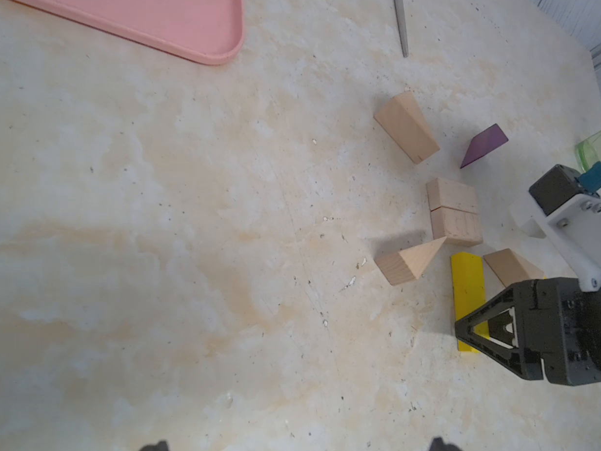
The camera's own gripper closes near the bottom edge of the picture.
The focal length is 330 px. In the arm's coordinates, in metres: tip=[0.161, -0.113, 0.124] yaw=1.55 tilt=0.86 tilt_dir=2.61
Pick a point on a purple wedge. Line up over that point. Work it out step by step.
Purple wedge: at (485, 144)
Where the gripper would land: (189, 399)
Gap right in the picture ≈ 0.294 m
Gap up in the picture ≈ 0.227 m
Picture right, in the arm's axes = (cos(yaw), sin(yaw)) = (cos(1.55), sin(1.55)) = (0.021, 1.000)
Picture up, in the arm's axes = (-sin(yaw), cos(yaw)) = (-1.000, 0.021)
Move = gap right × picture right + gap up × picture up = 0.294 × (0.021, 1.000) + 0.227 × (-1.000, 0.021) = (-0.221, 0.299) m
Target = tip + move = (0.161, -0.113) + (-0.221, 0.299) = (-0.060, 0.186) m
Length of the move = √((-0.221)² + 0.299²) = 0.372 m
Lined up already (within 0.02 m)? 0.372 ≥ 0.02, so no
